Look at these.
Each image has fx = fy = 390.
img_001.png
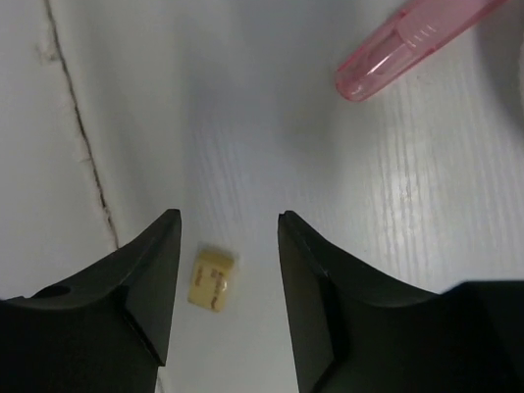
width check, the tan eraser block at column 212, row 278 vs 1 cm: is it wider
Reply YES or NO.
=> YES
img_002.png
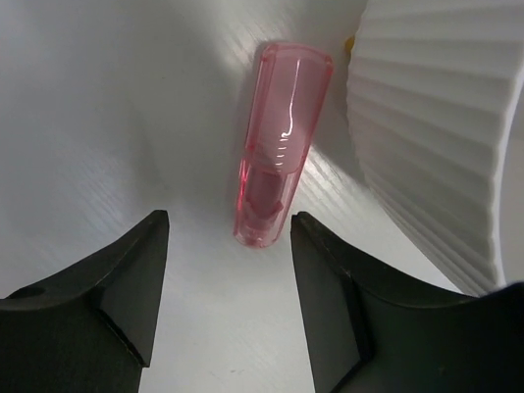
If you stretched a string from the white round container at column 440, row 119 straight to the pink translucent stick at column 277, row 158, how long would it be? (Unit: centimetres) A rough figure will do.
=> 8 cm
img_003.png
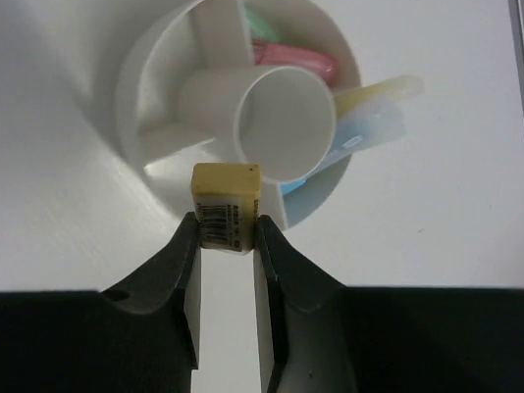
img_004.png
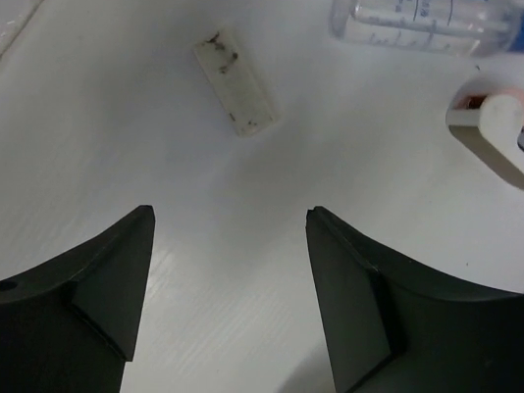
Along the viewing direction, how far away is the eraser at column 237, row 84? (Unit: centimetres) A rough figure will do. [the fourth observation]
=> Roughly 20 cm.
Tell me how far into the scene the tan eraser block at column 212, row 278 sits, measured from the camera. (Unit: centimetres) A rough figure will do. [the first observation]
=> The camera is 23 cm from the tan eraser block at column 212, row 278.
